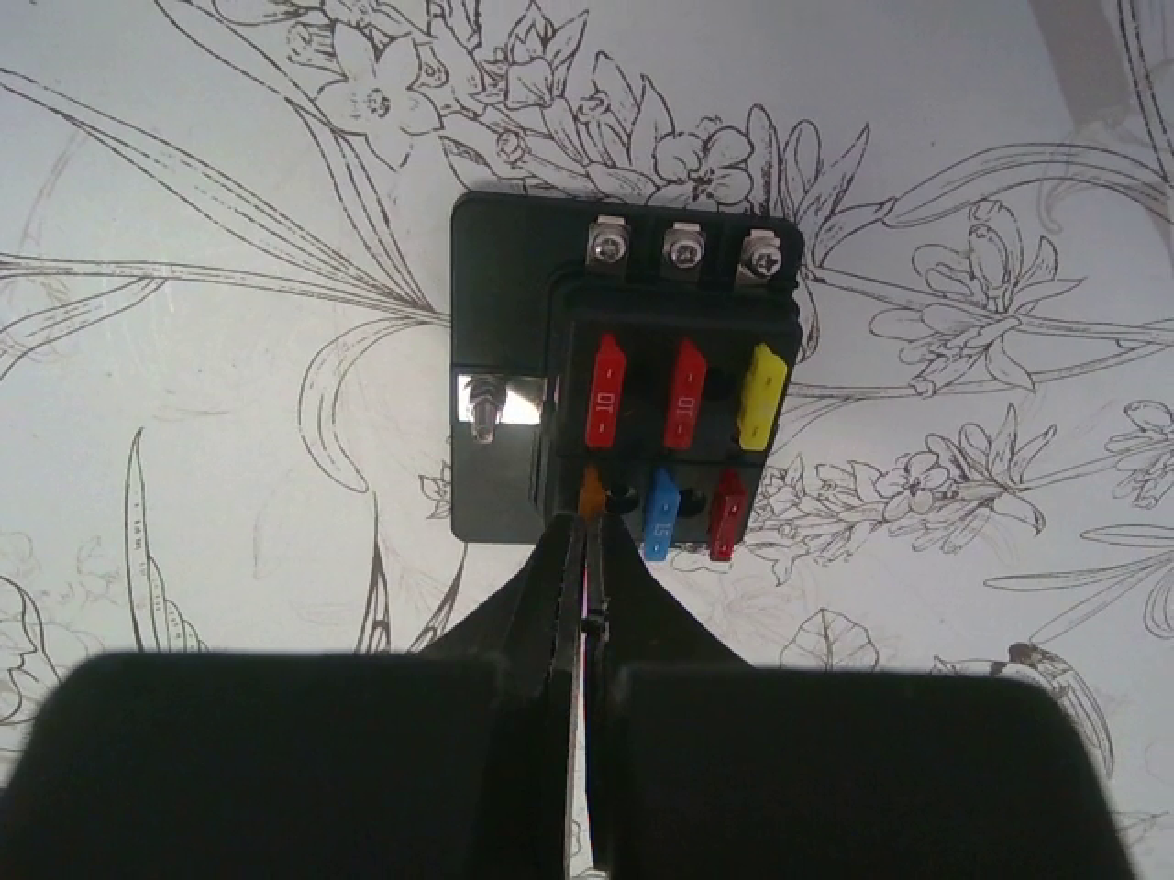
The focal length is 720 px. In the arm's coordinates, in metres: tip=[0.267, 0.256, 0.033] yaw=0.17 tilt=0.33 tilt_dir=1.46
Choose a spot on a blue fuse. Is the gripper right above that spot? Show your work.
Blue fuse: pixel (663, 505)
Spot straight below the gripper: (558, 453)
Offset right in the picture ≈ 0.019 m
Offset up in the picture ≈ 0.007 m (as if seen from straight overhead; perspective puts the point's pixel below the landing spot)
Picture right, in the arm's axes = (cos(yaw), sin(yaw)) = (cos(0.17), sin(0.17)) = (0.986, 0.169)
Picture up, in the arm's axes = (-sin(yaw), cos(yaw)) = (-0.169, 0.986)
Move = offset right × picture right + offset up × picture up = 0.019 × (0.986, 0.169) + 0.007 × (-0.169, 0.986) = (0.018, 0.010) m
Target = tip + move = (0.267, 0.256) + (0.018, 0.010) = (0.285, 0.266) m
Distance to move = √(0.018² + 0.010²) = 0.021 m
Lined up (within 0.02 m)? 0.021 ≥ 0.02, so no
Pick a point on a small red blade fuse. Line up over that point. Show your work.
Small red blade fuse: pixel (609, 358)
Spot straight below the gripper: (558, 453)
Offset right in the picture ≈ 0.009 m
Offset up in the picture ≈ 0.039 m
Picture right, in the arm's axes = (cos(yaw), sin(yaw)) = (cos(0.17), sin(0.17)) = (0.986, 0.169)
Picture up, in the arm's axes = (-sin(yaw), cos(yaw)) = (-0.169, 0.986)
Move = offset right × picture right + offset up × picture up = 0.009 × (0.986, 0.169) + 0.039 × (-0.169, 0.986) = (0.002, 0.040) m
Target = tip + move = (0.267, 0.256) + (0.002, 0.040) = (0.269, 0.296) m
Distance to move = √(0.002² + 0.040²) = 0.040 m
Lined up before the move (within 0.02 m)? 0.040 ≥ 0.02, so no
